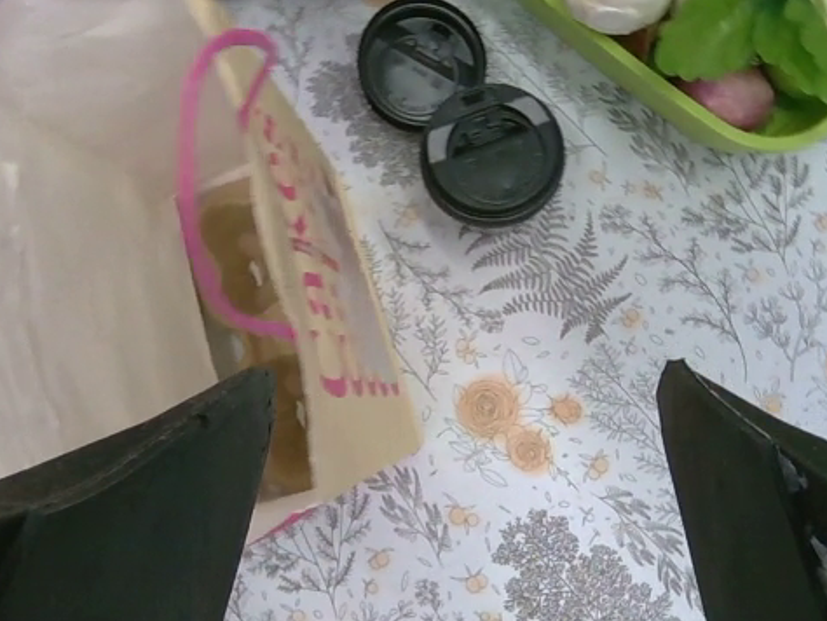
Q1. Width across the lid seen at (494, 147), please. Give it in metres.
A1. Somewhere near 0.086 m.

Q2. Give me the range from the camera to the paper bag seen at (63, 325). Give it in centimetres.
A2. 31.3 cm.

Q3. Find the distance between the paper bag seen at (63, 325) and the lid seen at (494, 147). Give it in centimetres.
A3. Estimated: 24.7 cm.

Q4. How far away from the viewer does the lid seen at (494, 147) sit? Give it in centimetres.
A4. That's 41.3 cm.

